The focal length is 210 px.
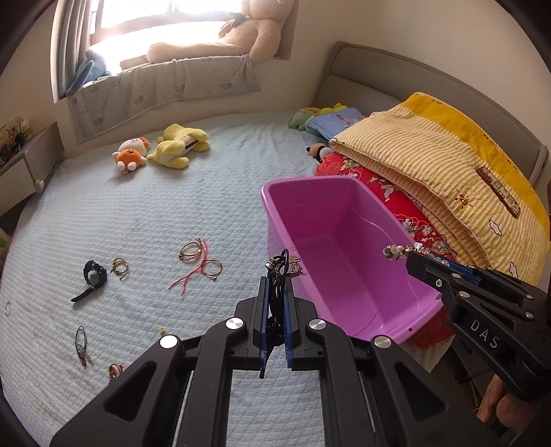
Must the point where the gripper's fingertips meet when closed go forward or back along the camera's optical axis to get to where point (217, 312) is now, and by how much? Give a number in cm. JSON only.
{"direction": "forward", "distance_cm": 26.8}

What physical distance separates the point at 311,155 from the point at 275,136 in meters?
0.24

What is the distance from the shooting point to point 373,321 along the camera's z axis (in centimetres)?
42.1

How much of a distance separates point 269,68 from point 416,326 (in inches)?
56.30

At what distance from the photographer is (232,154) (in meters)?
0.83

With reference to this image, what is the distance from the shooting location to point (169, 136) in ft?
2.66

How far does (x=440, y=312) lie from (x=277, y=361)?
0.33 metres

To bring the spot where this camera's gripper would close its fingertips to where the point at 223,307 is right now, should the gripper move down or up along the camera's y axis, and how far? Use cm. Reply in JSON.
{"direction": "down", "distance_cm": 12.6}

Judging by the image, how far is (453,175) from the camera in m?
0.30

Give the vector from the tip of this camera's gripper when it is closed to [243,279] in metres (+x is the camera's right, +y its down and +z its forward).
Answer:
(-0.072, 0.075, 0.330)

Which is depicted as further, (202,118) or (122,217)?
(202,118)

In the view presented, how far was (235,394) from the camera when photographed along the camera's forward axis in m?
0.29

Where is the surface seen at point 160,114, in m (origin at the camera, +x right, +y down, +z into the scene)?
(-0.650, -0.650, 0.929)

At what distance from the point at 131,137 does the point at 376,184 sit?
4.042 feet

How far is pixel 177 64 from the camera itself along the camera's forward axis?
2.547 ft

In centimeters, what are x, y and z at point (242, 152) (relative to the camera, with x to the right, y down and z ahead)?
(-14.0, -33.1, 85.3)

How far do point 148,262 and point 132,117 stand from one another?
0.93m

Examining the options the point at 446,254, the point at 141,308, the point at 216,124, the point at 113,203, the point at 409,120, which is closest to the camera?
the point at 446,254

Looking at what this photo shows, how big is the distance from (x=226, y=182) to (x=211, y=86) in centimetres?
75.3

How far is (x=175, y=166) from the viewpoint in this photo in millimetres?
709

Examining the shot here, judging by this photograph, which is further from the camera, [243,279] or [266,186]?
[243,279]

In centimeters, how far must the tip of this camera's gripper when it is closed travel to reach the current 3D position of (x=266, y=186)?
29.4

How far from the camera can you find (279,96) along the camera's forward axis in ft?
4.00

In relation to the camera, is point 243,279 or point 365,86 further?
point 365,86

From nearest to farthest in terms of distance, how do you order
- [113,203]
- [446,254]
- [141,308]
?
[446,254]
[141,308]
[113,203]

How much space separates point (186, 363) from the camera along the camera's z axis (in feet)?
0.18

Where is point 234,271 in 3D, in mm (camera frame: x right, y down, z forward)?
(-94, 94, 469)
